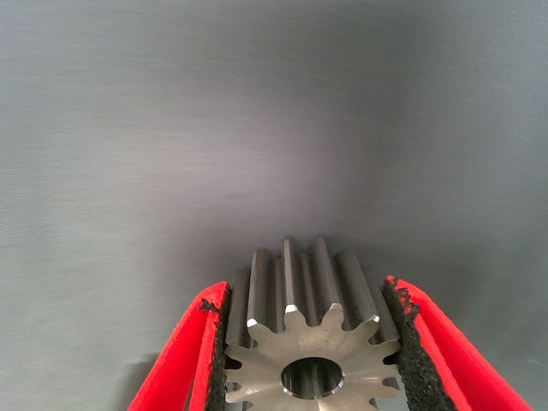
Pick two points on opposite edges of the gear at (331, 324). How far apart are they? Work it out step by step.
Actual size ≈ 4.0 cm
Endpoints: (228, 324), (393, 324)
Apparent size = 393 − 228 = 165 px
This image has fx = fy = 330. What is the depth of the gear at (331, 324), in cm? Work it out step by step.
Depth = focal length × actual size ÷ apparent size = 330 × 4.0 ÷ 165 = 8.0 cm
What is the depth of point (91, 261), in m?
0.096
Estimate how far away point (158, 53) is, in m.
0.076
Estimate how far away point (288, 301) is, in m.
0.074
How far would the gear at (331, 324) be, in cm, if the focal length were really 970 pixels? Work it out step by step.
Depth = focal length × actual size ÷ apparent size = 970 × 4.0 ÷ 165 = 23.5 cm
